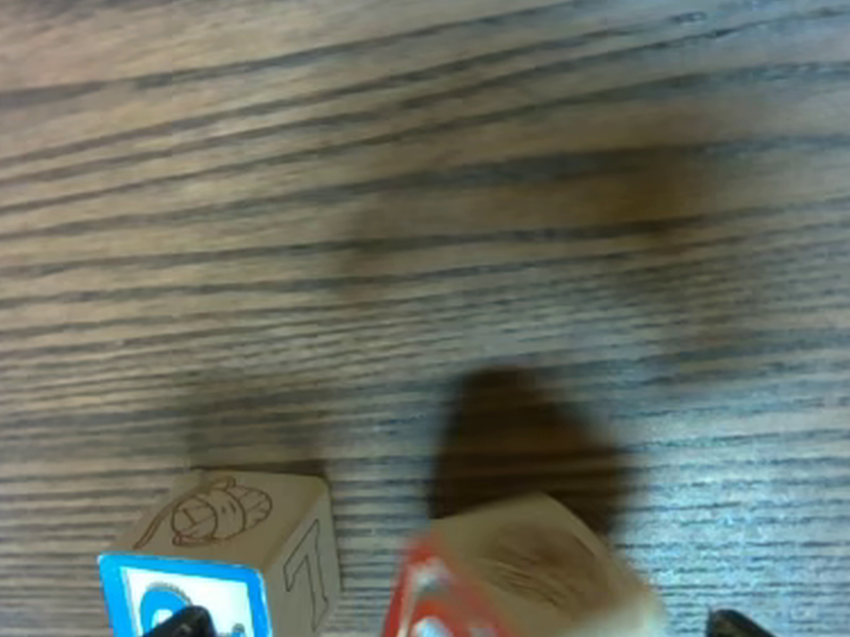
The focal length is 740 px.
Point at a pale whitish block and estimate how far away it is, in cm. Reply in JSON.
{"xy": [227, 551], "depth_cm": 11.9}
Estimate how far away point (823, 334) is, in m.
0.115
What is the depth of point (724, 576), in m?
0.133
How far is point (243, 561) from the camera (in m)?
0.117
